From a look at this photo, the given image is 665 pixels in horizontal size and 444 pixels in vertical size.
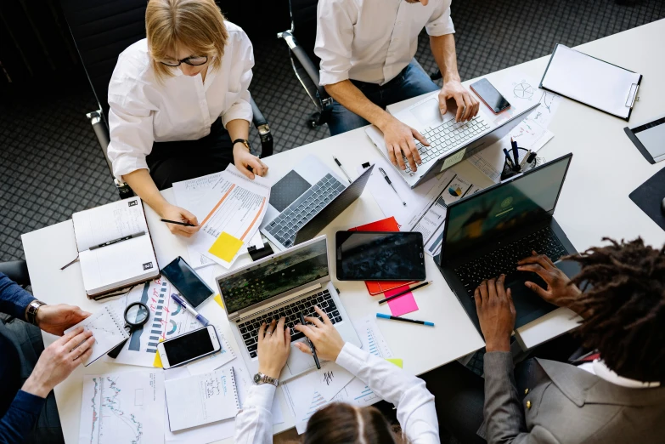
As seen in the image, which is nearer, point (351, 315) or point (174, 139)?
point (351, 315)

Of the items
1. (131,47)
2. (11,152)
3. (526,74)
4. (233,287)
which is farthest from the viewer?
(11,152)

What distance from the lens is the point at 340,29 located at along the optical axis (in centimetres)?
193

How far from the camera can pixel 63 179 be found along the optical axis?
2668 mm

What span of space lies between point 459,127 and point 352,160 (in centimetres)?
40

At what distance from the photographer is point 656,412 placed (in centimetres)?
124

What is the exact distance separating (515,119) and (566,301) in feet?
1.90

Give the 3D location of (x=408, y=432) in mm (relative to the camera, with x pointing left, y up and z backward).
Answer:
(-206, -566, -1446)

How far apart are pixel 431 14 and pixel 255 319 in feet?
4.43

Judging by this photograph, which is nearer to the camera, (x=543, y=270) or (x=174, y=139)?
(x=543, y=270)

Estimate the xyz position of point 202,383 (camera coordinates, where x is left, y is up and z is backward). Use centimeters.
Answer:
(36, -45, -149)

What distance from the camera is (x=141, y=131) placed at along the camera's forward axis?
5.85 ft

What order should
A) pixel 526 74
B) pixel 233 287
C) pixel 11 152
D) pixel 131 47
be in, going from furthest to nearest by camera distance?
pixel 11 152, pixel 526 74, pixel 131 47, pixel 233 287

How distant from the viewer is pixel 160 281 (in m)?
1.64

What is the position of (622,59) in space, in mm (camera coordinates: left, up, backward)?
(-1139, 639, -2113)

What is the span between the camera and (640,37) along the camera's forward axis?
2.17 metres

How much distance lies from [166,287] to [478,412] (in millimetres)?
1022

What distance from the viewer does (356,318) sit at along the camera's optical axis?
1.61 m

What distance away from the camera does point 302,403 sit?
1479mm

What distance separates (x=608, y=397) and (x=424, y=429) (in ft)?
1.51

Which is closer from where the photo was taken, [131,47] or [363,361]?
[363,361]

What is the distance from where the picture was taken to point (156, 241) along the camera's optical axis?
1.70 m
